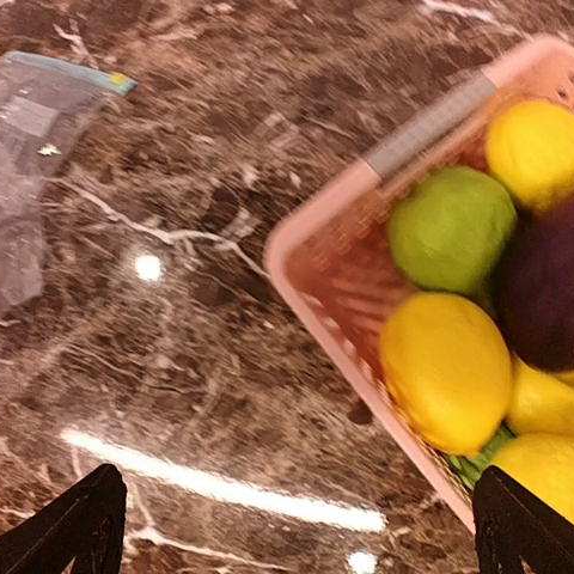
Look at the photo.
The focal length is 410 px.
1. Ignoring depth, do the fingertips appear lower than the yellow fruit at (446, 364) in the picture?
Yes.
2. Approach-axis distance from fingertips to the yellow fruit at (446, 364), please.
Around 8.2 cm forward.
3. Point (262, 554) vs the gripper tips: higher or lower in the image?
In the image, point (262, 554) appears lower than the gripper tips.
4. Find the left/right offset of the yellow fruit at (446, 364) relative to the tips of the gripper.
Should be 6.6 cm to the right.
